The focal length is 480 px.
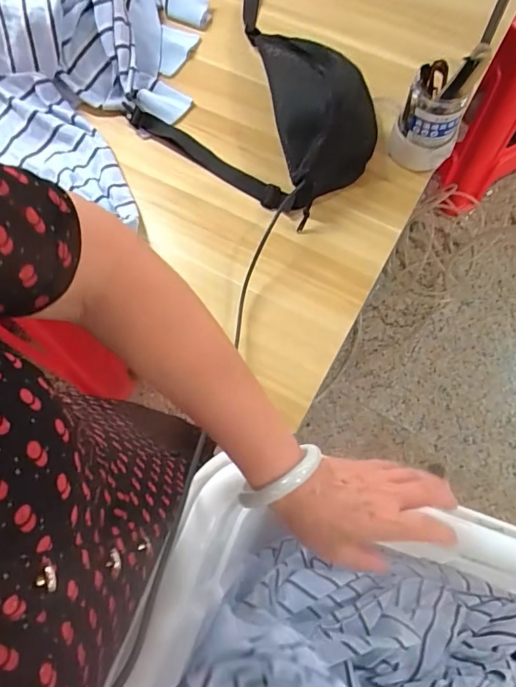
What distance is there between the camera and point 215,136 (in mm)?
701

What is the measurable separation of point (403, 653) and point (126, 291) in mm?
655

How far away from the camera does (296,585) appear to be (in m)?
0.672

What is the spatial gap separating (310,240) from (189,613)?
17.99 inches

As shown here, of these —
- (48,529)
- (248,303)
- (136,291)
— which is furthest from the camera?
(248,303)

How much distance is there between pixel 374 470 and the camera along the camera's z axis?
0.368 meters

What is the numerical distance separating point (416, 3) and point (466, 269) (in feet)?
2.475

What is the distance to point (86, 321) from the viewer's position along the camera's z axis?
280 mm

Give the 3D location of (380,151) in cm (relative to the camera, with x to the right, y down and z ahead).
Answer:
(17.4, -27.4, 68.1)

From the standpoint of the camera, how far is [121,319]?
276 mm

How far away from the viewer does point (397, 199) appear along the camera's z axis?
0.655 meters

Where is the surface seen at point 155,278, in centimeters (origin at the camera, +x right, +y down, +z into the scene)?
(-5.7, -3.6, 26.7)

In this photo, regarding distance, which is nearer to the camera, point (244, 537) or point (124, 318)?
point (124, 318)

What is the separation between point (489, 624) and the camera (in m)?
0.694

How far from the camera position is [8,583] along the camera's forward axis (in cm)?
18.6

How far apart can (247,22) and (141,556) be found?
74.1cm

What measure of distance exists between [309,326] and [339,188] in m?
0.203

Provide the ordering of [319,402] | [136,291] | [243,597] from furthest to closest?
[319,402], [243,597], [136,291]

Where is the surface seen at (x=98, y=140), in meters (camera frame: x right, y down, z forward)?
(-0.228, -0.291, 0.686)

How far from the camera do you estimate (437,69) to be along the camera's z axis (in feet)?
1.905

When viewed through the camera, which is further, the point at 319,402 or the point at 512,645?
the point at 319,402

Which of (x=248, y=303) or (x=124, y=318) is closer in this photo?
(x=124, y=318)

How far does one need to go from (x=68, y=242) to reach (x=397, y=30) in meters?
0.809
